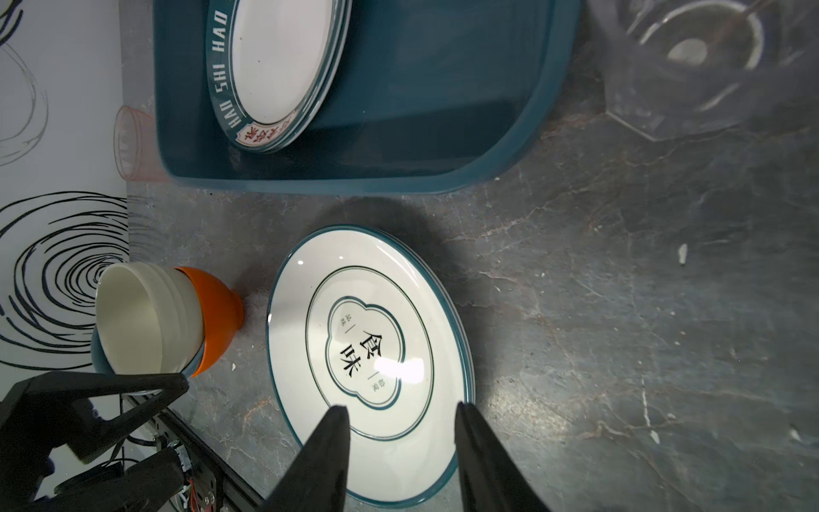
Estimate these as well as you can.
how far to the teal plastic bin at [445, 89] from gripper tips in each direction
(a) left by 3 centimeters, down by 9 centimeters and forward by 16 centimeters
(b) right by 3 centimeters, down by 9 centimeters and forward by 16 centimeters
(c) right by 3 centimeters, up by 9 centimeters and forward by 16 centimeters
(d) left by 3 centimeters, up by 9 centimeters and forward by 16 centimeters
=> c
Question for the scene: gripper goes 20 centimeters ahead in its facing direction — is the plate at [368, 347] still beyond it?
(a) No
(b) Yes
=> a
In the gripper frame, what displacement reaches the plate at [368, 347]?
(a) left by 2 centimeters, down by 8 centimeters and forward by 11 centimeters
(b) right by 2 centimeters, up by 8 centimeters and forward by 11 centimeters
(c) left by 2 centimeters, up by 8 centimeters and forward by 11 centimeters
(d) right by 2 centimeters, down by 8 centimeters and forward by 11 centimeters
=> a
